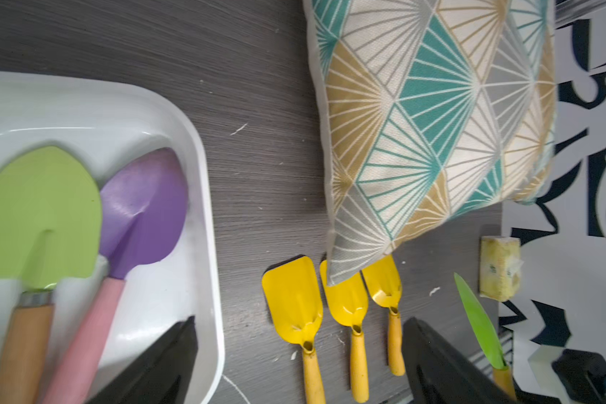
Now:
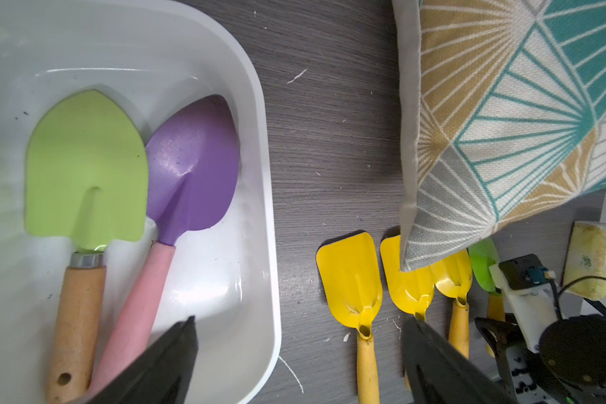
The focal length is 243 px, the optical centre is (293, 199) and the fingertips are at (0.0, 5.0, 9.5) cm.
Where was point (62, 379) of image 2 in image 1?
out of view
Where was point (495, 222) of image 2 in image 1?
[390, 241]
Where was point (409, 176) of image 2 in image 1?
[330, 208]
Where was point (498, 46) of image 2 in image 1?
[375, 117]
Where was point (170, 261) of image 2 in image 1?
[120, 294]
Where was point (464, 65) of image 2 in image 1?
[356, 128]
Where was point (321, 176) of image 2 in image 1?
[263, 209]
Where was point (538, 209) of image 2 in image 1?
[424, 229]
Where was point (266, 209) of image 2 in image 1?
[208, 241]
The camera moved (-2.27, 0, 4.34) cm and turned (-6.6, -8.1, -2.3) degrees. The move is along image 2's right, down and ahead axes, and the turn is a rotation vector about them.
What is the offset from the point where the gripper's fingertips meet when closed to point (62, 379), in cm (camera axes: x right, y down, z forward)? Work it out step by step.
Match in image 1: out of view, so can't triangulate
Depth ≈ 15.3 cm
Right of the camera ≈ -14.6 cm
Down from the camera ≈ 10.6 cm
From the fingertips = (right, down, depth) − fingertips = (-14.6, 10.6, 15.3) − (0.0, 5.0, 9.5) = (-14.6, 5.6, 5.8) cm
Would closing now pinch that exact spot? no
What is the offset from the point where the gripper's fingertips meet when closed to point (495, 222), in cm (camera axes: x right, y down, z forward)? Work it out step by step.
Match in image 1: (390, 241)
Lens distortion: small
Without the rotation = (390, 241) rotated by (6.6, 8.1, 2.3) degrees = (429, 219)
Disparity in x = 429 − 495 = -66 px
Pixels from centre = 429 − 293 = 136 px
Depth = (focal length × move right − pixels from centre × move ahead) / disparity = (243 × (-2.27) − 136 × 4.34) / (-66) = (-551.61 − 590.24) / (-66) = -1141.85 / (-66) = 17.3 cm
Right of the camera = (x − centre x) × depth / focal length = (495 − 293) × 17.3 / 243 = 14.4 cm
Down from the camera = (y − centre y) × depth / focal length = (222 − 199) × 17.3 / 243 = 1.6 cm
From the fingertips = (right, down, depth) − fingertips = (14.4, 1.6, 17.3) − (0.0, 5.0, 9.5) = (14.4, -3.4, 7.8) cm
Would closing now pinch that exact spot? no
